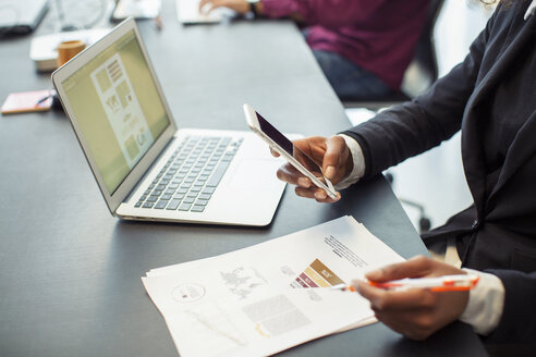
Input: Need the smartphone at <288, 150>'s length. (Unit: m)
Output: 0.145
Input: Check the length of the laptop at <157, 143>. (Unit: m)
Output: 0.328
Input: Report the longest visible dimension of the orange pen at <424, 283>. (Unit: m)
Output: 0.141
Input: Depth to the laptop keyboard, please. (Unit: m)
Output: 1.036
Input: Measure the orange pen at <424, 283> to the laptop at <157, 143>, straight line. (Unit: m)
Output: 0.456
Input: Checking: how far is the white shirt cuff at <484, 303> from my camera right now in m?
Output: 0.819
